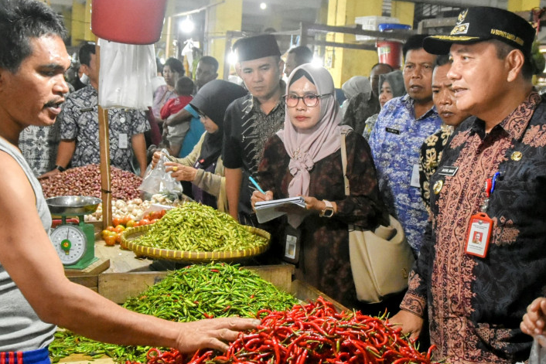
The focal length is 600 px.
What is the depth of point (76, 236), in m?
2.82
